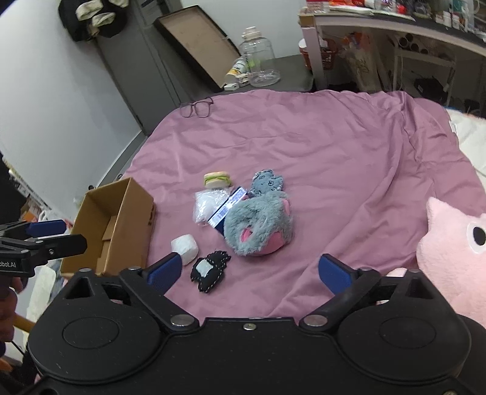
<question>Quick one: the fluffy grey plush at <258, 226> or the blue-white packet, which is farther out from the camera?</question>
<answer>The blue-white packet.</answer>
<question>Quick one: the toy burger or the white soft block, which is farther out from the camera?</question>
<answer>The toy burger.</answer>
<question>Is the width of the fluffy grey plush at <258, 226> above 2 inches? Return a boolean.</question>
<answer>true</answer>
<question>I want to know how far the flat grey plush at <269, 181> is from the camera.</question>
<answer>Estimated at 15.2 inches.</answer>
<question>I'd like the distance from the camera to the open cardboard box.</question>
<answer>Depth: 13.4 inches.</answer>
